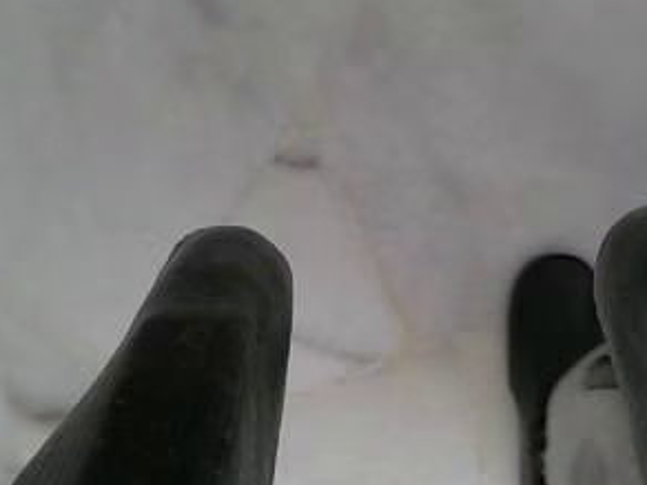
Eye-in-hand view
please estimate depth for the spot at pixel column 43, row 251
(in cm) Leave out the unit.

64.4

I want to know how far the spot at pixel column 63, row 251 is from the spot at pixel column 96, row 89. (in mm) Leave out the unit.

115

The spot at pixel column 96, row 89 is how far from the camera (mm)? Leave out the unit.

635

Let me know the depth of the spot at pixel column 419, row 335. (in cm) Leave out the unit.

61.2

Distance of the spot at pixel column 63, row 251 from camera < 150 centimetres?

Yes.

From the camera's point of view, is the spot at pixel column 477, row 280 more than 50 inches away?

No.

